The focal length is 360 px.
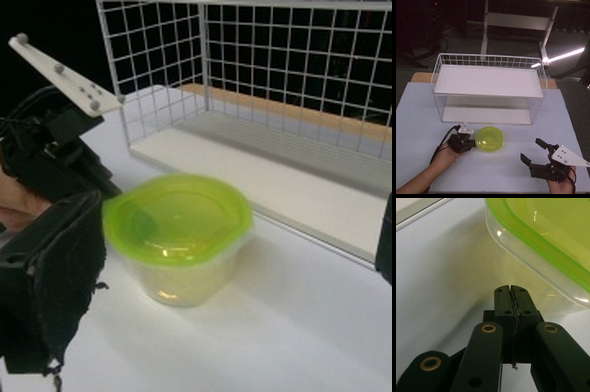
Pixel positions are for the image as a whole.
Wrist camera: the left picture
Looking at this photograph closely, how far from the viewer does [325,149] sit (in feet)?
1.38

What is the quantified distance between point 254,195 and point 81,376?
21.7 cm

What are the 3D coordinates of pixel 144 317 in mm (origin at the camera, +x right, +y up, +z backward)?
(-37, -89, -260)

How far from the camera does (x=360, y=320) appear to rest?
0.795 feet

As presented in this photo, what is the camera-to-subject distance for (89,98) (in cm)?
26.1

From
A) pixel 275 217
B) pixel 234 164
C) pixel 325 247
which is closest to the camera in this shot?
pixel 325 247

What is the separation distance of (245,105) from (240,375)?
45.2 cm

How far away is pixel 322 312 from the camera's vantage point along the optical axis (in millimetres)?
251

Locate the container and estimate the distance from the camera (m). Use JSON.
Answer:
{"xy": [179, 232], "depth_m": 0.275}

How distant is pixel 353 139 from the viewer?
0.46 meters

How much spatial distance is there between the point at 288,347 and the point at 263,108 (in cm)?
41.3

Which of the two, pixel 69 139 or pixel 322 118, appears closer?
pixel 69 139

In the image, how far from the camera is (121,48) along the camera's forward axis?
793 mm

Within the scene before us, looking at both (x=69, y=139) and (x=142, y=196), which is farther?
(x=142, y=196)

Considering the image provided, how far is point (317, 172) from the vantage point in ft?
1.24

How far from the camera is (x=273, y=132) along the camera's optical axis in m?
0.47

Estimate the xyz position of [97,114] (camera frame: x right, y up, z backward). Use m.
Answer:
(-0.071, 0.059, -0.259)

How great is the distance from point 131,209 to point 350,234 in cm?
18.3
